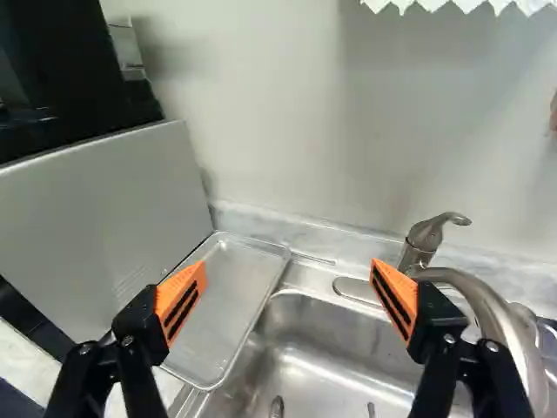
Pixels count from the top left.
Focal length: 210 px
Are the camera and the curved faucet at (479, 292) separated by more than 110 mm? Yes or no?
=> yes
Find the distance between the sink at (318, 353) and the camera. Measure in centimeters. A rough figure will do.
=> 51 cm
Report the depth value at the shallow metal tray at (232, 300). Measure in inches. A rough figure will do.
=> 17 in
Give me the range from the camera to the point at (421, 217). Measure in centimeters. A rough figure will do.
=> 43 cm
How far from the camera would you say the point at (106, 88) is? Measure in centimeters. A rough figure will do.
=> 31 cm
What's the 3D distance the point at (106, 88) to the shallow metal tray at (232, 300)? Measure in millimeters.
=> 428 mm
